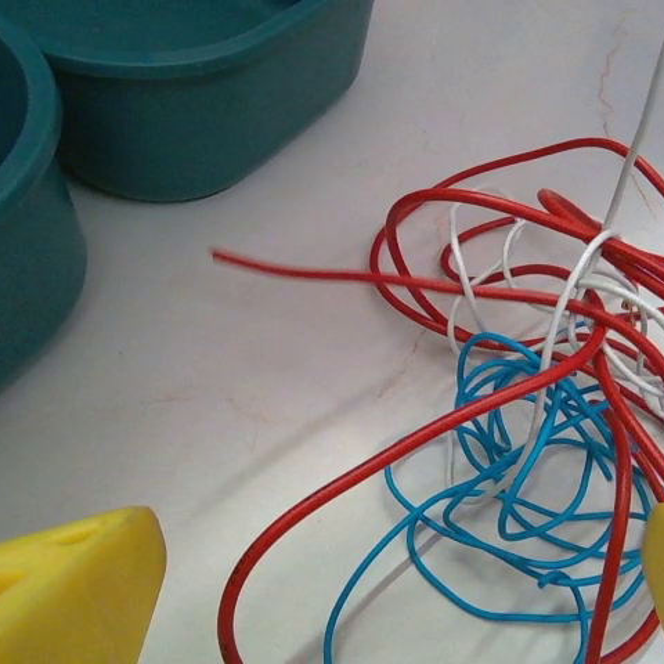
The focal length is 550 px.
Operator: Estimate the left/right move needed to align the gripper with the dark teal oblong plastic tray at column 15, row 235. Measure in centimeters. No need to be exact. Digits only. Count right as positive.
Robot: -8
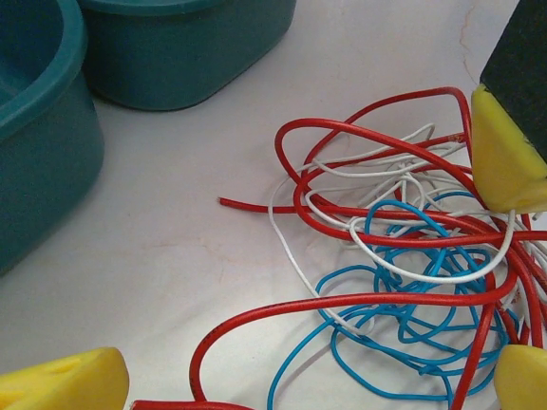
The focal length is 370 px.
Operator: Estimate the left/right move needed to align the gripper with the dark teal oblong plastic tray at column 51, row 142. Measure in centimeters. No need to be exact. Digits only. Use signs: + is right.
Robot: -8
